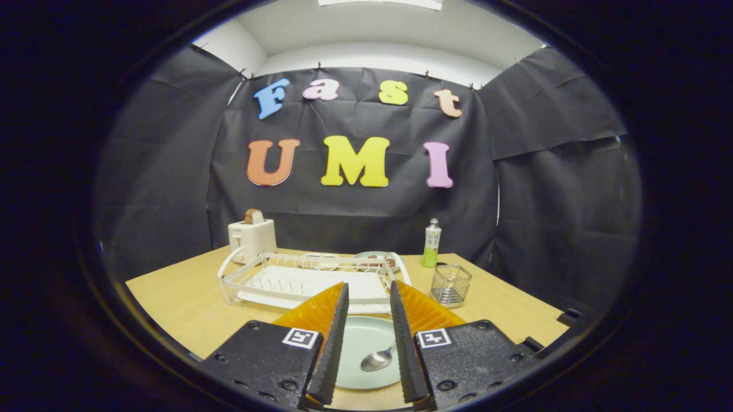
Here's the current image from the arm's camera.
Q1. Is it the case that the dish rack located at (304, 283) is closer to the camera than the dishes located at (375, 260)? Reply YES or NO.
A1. YES

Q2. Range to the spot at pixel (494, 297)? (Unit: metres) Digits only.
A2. 0.360

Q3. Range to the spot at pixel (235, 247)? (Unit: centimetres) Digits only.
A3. 50.3

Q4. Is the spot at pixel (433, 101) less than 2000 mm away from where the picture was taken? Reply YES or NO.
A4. YES

